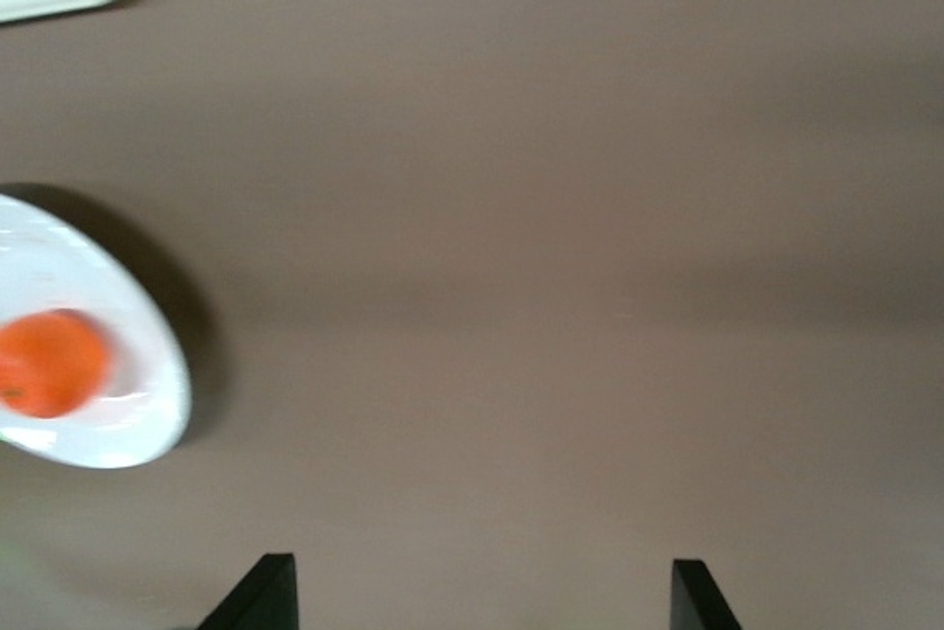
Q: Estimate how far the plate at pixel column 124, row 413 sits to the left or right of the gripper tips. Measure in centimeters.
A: left by 30.1
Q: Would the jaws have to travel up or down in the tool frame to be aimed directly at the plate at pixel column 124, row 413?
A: down
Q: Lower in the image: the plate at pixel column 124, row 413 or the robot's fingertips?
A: the robot's fingertips
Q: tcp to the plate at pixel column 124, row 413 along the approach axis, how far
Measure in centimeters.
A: 32.7
